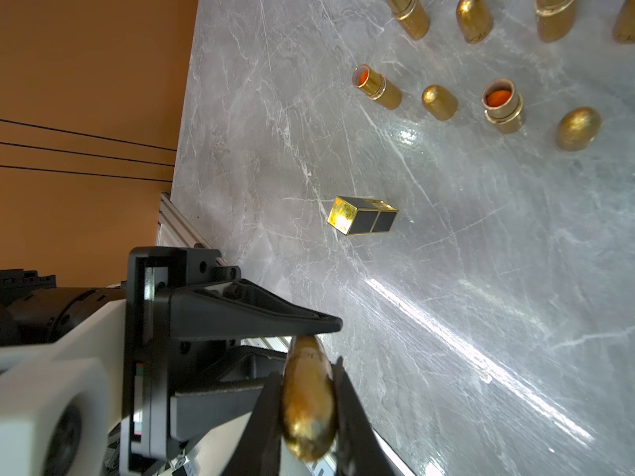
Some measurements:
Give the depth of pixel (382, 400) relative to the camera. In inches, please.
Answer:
About 11.1 inches from the camera.
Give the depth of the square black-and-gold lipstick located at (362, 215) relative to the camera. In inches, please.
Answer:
About 8.4 inches from the camera.
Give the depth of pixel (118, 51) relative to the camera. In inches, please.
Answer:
About 18.7 inches from the camera.
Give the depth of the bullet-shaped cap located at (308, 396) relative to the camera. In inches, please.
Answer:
About 3.1 inches from the camera.
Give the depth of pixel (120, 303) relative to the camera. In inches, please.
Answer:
About 4.9 inches from the camera.
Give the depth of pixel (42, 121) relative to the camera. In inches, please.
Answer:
About 17.6 inches from the camera.
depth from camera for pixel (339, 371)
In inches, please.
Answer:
3.7 inches from the camera.
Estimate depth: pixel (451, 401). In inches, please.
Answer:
9.4 inches.
